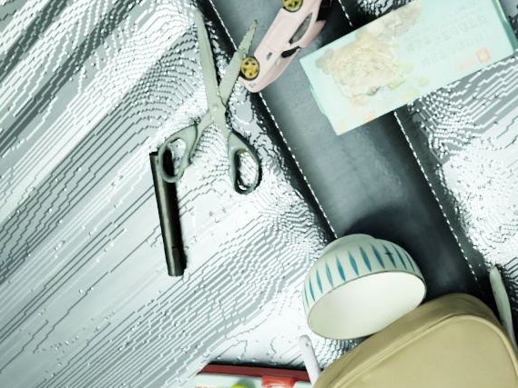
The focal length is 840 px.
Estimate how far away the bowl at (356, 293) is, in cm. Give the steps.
Endpoints: (302, 286), (425, 286)
True size ~ 11.6 cm
Apparent size = 425 - 302 = 123 px
Depth = focal length * true size / apparent size = 840 * 11.6 / 123 = 79.2 cm
